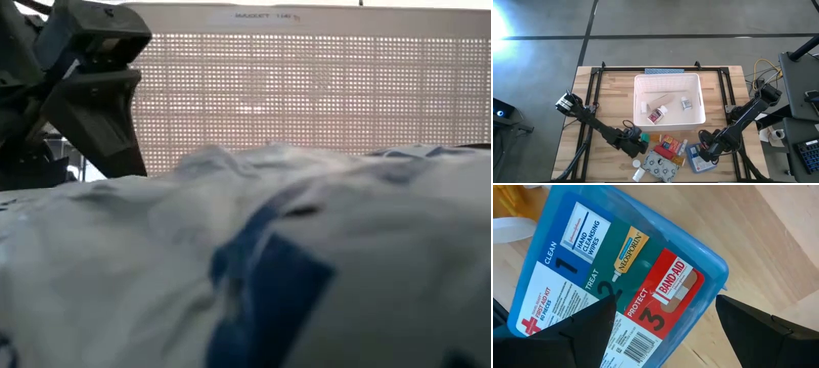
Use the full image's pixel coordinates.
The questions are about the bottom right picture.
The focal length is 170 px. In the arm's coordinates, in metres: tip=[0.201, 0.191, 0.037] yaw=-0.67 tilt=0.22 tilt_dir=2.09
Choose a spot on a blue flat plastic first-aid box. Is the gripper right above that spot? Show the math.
Blue flat plastic first-aid box: pixel (620, 281)
Going straight down, the gripper lands at: (672, 300)
Gap right in the picture: about -0.038 m
Gap up in the picture: about 0.012 m
Picture right, in the arm's axes = (cos(yaw), sin(yaw)) = (cos(-0.67), sin(-0.67)) = (0.784, -0.621)
Picture up, in the arm's axes = (-sin(yaw), cos(yaw)) = (0.621, 0.784)
Move = gap right * picture right + gap up * picture up = -0.038 * (0.784, -0.621) + 0.012 * (0.621, 0.784) = (-0.022, 0.033) m
New position = tip + move = (0.201, 0.191) + (-0.022, 0.033) = (0.179, 0.224) m
Distance to move = sqrt((-0.022)^2 + 0.033^2) = 0.040 m
Lined up (within 0.02 m)? 0.040 >= 0.02, so no
